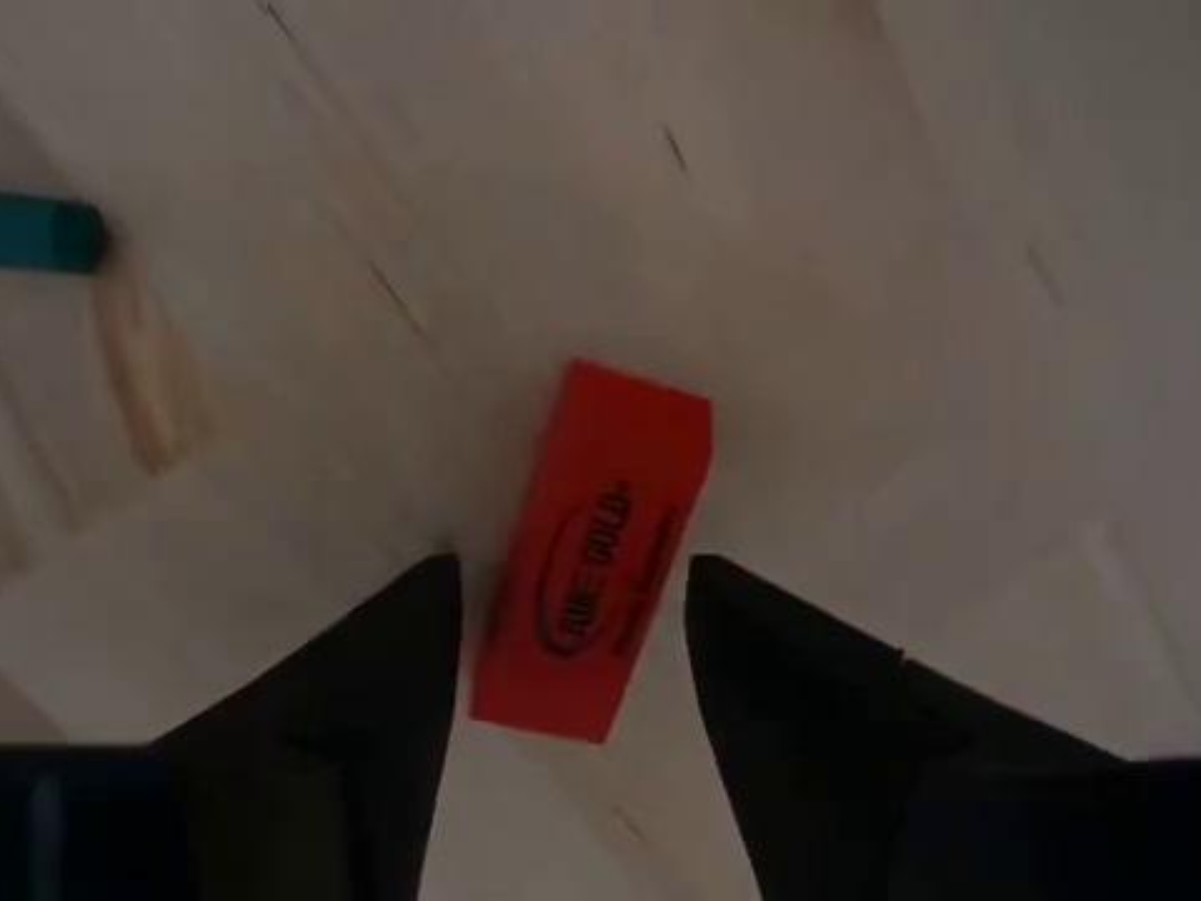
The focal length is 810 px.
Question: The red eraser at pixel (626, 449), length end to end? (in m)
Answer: Around 0.048 metres long.

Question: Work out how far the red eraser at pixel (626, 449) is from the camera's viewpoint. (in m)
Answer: Roughly 0.099 metres.

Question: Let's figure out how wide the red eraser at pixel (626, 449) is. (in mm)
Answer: I'd put it at 20 millimetres.

